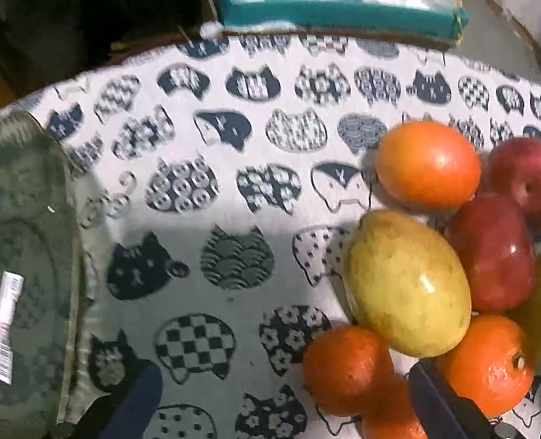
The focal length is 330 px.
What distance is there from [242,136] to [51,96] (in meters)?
0.172

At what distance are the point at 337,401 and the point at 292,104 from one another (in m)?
0.191

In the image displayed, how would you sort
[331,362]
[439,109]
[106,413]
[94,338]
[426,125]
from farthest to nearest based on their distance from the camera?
[439,109] → [426,125] → [94,338] → [331,362] → [106,413]

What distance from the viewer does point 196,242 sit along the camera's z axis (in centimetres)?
17.0

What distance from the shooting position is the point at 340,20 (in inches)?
13.76

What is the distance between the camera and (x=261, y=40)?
233mm

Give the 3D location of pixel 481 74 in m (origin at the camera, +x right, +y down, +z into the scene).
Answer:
(0.205, -0.154, 0.255)

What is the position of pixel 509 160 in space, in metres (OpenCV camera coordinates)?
(0.166, -0.049, 0.184)

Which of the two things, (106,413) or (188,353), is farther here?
(188,353)

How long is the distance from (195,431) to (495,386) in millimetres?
155

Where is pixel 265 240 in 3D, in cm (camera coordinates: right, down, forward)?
(-0.3, 1.2, 18.2)

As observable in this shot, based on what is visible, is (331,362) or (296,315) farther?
(296,315)

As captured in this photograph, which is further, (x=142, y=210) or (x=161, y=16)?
(x=161, y=16)

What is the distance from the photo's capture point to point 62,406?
9.5 cm

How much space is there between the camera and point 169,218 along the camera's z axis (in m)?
0.171

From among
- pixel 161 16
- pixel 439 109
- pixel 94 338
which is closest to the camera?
pixel 94 338

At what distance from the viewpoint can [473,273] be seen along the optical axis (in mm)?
149

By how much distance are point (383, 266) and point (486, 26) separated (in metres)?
1.603

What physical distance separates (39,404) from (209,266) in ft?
0.482

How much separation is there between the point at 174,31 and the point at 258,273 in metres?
0.622

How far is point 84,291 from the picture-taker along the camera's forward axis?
6.27 inches

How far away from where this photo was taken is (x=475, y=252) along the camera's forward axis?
150mm

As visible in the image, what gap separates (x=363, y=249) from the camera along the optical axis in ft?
0.471
